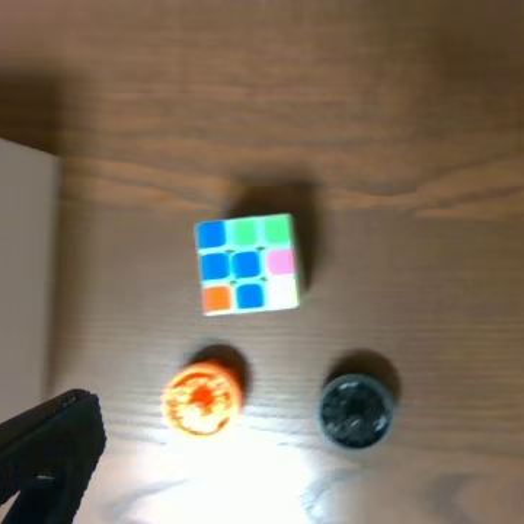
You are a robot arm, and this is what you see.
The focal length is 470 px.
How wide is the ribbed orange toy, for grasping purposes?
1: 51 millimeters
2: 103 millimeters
1
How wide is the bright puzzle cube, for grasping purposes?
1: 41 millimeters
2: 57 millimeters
2
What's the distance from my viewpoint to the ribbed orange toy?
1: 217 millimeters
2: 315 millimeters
2
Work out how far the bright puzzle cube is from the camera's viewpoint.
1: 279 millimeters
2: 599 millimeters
1
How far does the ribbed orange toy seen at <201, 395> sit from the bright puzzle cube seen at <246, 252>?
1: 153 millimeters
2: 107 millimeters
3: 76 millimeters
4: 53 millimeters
2
